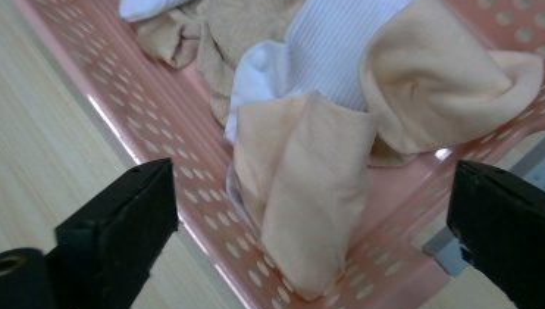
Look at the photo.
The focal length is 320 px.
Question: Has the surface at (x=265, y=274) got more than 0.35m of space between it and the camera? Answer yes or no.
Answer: No.

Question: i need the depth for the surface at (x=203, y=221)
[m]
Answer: Roughly 0.134m.

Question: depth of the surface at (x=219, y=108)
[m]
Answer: Roughly 0.207m.

